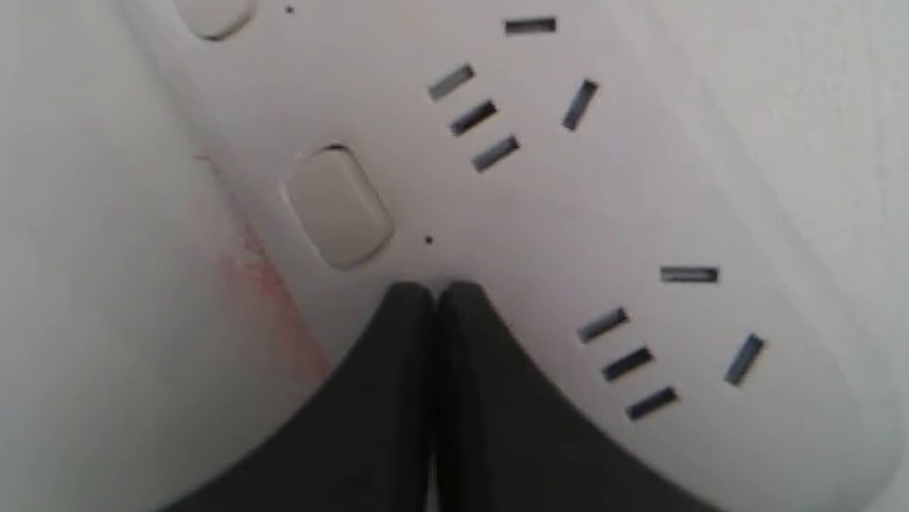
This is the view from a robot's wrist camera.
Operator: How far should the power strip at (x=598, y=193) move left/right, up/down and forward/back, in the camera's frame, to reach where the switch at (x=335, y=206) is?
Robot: Left: 4.0 centimetres, down: 0.3 centimetres and forward: 0.9 centimetres.
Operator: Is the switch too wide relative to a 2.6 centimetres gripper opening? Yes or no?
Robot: No.
